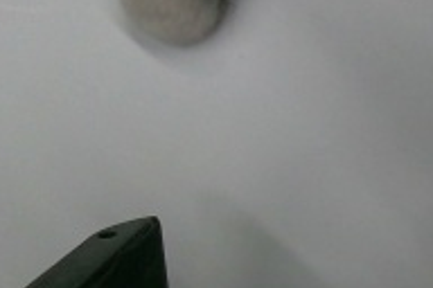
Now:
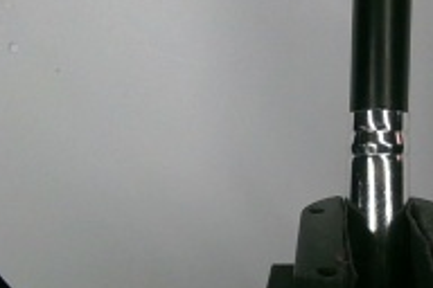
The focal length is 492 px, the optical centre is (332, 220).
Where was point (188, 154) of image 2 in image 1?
[38, 137]
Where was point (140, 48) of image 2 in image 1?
out of view
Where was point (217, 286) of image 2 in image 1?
out of view
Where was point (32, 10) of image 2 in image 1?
out of view
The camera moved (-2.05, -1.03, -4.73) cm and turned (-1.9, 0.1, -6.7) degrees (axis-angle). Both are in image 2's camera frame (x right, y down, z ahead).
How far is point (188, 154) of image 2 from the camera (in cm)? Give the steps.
Same point in image 1: (38, 137)
Lens distortion: small
Without the rotation = (38, 137) rotated by (1.9, -0.1, 6.7) degrees = (47, 86)
Parallax in x = 47 - 188 = -141 px
Pixels from centre = 47 - 332 = -285 px
Depth = (focal length * move right - pixels from centre * move ahead) / parallax = (492 * (-2.05) - (-285) * (-4.73)) / (-141) = (-1008.6 - 1348.05) / (-141) = -2356.65 / (-141) = 16.7 cm
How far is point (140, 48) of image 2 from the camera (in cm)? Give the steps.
Same point in image 1: out of view, so can't triangulate
Estimated depth: about 16.5 cm
